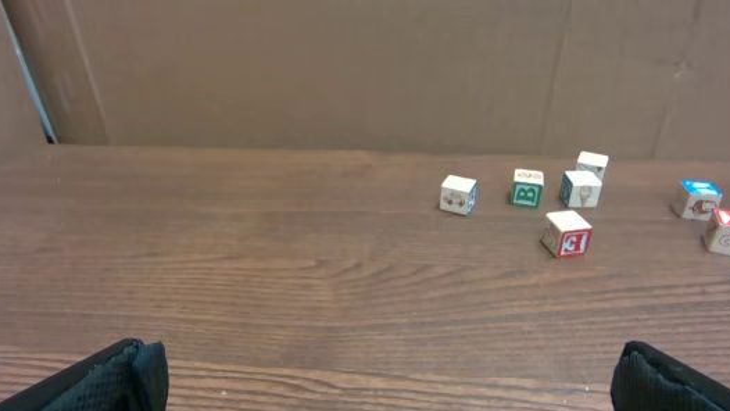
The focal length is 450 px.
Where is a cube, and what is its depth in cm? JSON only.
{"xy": [568, 231], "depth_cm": 39.5}
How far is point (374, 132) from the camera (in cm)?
64.3
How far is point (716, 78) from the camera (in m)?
0.545
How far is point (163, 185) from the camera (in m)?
0.541
